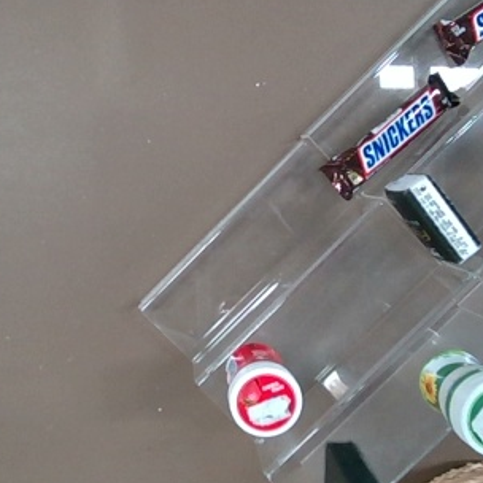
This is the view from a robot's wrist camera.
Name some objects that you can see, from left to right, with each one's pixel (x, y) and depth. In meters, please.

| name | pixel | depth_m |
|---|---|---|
| brown candy bar | [350, 169] | 0.538 |
| small black box | [426, 210] | 0.460 |

